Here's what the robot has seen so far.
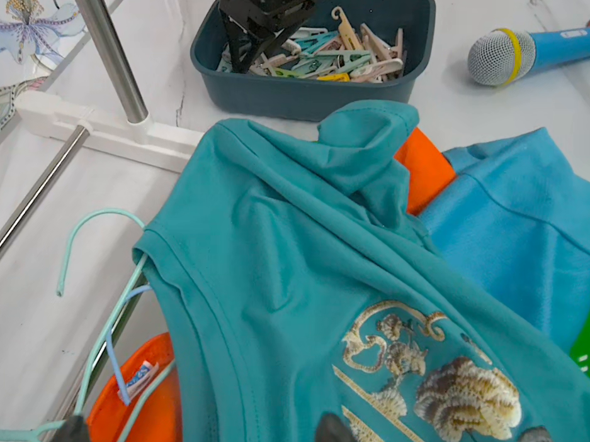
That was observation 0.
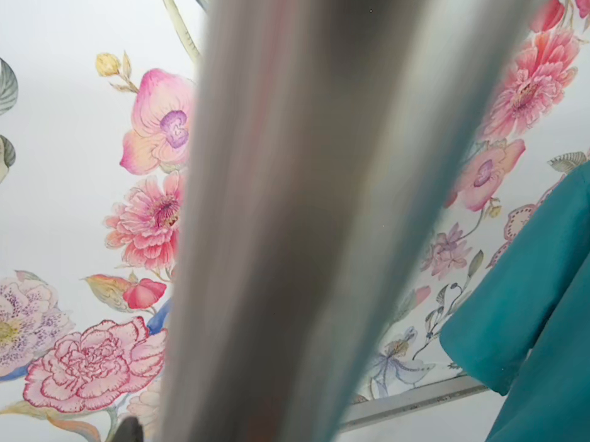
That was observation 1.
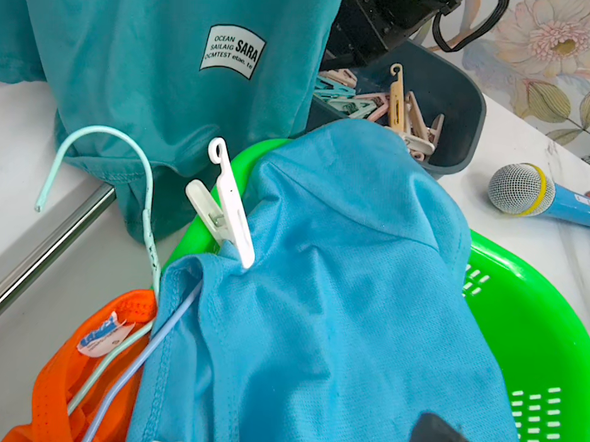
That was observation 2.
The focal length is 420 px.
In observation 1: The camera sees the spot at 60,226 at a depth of 320 millimetres.
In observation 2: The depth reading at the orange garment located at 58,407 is 158 millimetres.
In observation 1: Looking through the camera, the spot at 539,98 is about 534 millimetres away.
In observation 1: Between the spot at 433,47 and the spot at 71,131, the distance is 293 millimetres.
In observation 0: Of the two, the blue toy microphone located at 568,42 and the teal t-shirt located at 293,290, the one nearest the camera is the teal t-shirt.
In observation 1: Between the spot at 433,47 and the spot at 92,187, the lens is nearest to the spot at 433,47.
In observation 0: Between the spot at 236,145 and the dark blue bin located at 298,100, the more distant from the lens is the dark blue bin located at 298,100.
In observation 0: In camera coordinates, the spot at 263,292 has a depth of 242 millimetres.
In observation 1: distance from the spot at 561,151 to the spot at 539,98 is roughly 114 millimetres
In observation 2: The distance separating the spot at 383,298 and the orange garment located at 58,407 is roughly 191 millimetres.
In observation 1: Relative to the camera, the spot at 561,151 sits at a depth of 617 millimetres.
